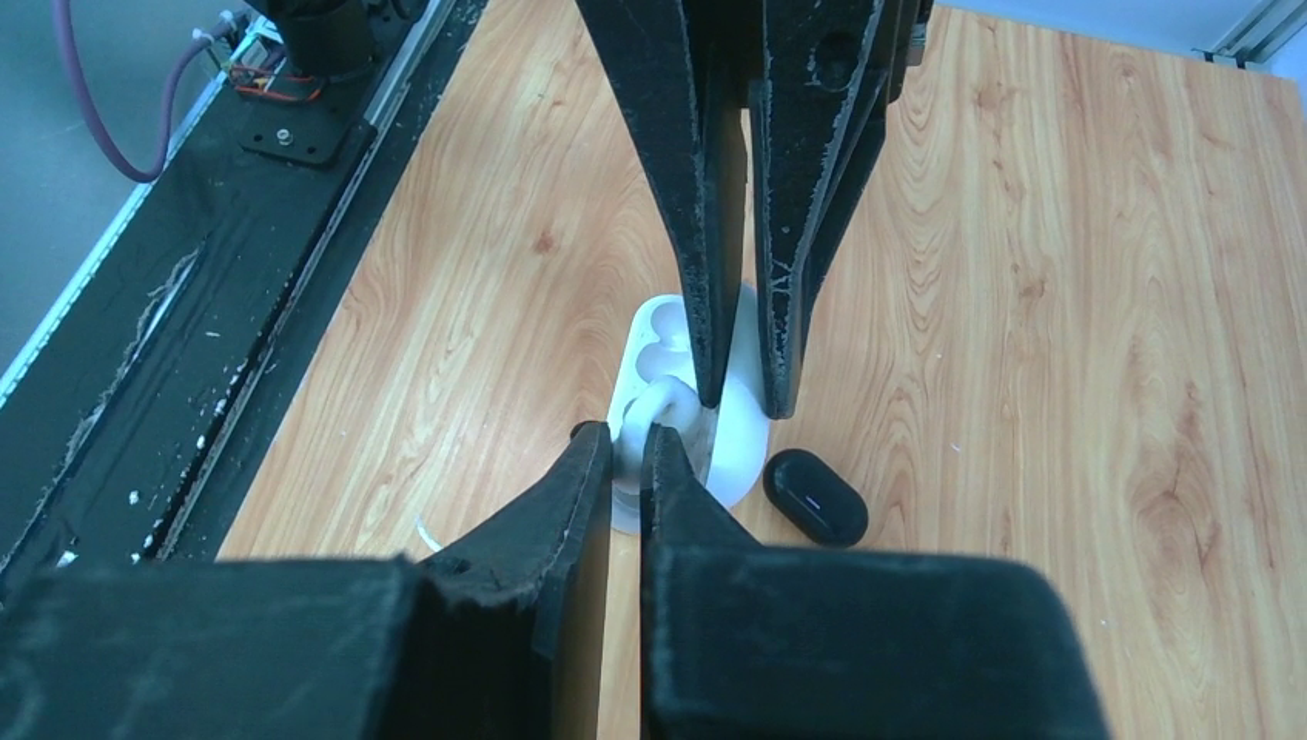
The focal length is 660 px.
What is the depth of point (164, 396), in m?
0.397
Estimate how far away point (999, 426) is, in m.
0.430
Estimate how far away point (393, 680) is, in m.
0.032
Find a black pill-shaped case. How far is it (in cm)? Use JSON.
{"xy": [819, 501], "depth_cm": 37.7}
